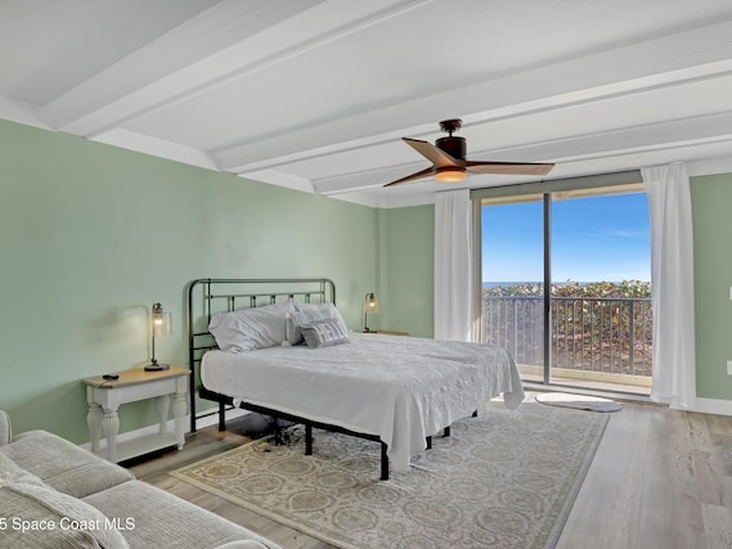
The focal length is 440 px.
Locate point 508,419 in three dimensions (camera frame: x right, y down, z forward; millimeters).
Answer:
(1359, 1381, 4146)

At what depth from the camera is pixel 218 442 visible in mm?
3689

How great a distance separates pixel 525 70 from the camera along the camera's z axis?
2.55 m

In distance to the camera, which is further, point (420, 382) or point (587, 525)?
point (420, 382)

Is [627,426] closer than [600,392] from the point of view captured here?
Yes

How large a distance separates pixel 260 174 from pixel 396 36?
2.84m

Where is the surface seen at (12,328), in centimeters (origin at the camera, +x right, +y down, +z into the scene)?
(-238, 36, 298)

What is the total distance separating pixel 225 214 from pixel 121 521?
10.7 feet

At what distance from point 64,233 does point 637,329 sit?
20.4 ft

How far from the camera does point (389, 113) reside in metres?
3.09

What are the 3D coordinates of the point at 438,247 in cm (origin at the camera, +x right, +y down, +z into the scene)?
(98, -37, 592)

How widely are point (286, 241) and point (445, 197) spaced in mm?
2234

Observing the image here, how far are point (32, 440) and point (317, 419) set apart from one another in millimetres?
1620

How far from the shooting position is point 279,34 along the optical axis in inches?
75.9

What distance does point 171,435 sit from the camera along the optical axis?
3.62 metres

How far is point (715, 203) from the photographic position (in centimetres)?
434

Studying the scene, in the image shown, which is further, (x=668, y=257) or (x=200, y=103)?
(x=668, y=257)

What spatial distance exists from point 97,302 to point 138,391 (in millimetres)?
770

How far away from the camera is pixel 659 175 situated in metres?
4.46

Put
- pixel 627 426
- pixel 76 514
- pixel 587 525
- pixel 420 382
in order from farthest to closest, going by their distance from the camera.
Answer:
1. pixel 627 426
2. pixel 420 382
3. pixel 587 525
4. pixel 76 514

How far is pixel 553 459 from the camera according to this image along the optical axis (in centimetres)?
324

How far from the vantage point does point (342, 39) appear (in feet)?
7.27

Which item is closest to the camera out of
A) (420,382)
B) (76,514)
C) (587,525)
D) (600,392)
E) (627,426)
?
(76,514)
